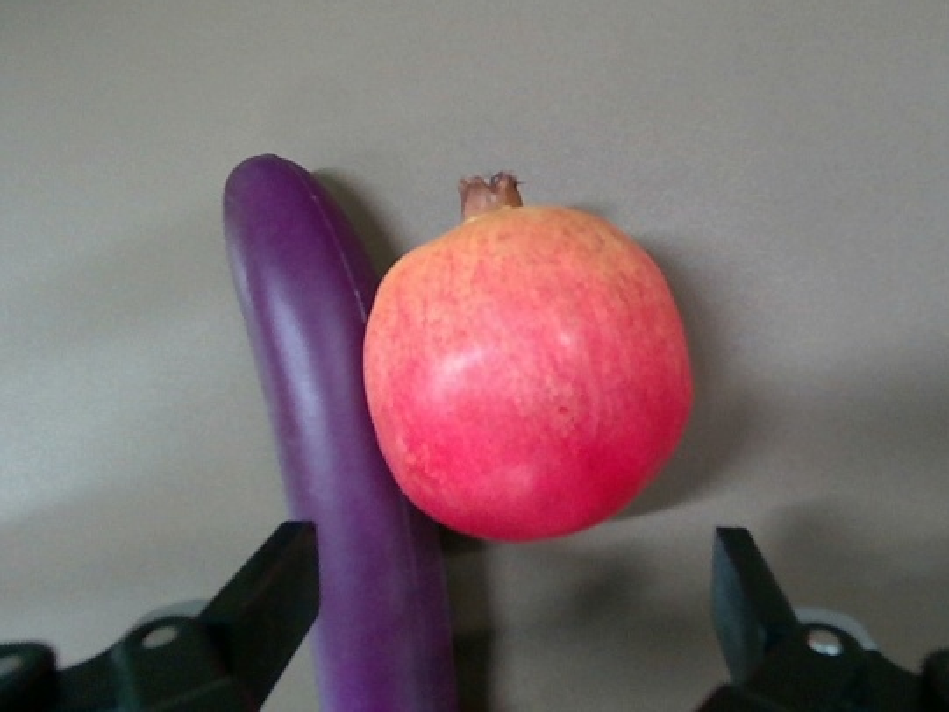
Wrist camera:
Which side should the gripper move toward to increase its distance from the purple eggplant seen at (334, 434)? right
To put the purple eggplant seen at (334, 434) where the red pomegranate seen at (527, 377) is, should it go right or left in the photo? right
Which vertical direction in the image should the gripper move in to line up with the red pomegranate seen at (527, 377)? up
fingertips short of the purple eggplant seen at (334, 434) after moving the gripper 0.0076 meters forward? Yes
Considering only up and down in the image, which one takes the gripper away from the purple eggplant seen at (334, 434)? down
